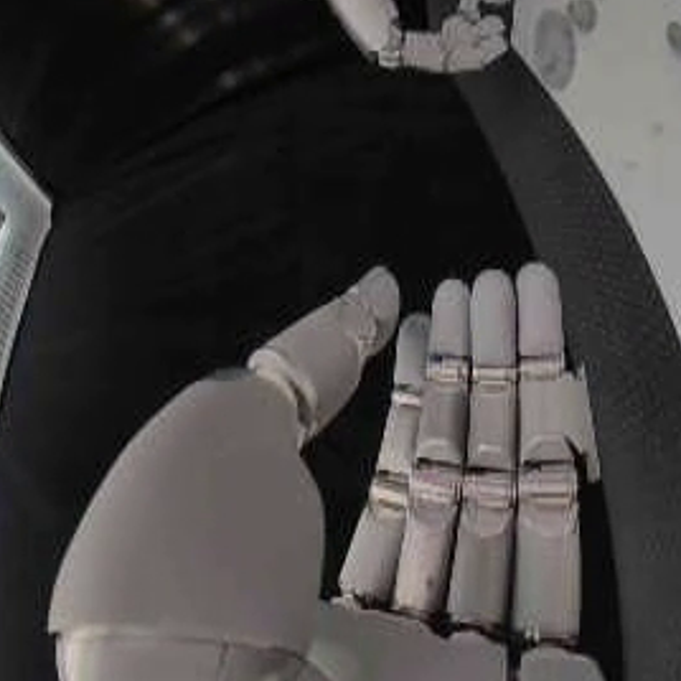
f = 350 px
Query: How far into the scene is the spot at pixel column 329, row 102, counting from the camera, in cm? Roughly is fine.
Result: Approx. 122 cm
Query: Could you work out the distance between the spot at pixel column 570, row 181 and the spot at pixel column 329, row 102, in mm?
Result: Approx. 1122 mm
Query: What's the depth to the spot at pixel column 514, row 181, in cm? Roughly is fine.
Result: Approx. 44 cm
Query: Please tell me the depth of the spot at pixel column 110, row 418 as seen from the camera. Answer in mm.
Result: Approx. 815 mm
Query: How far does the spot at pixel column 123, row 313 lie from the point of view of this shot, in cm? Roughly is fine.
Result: Approx. 96 cm
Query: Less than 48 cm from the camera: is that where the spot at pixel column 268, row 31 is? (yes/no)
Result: No
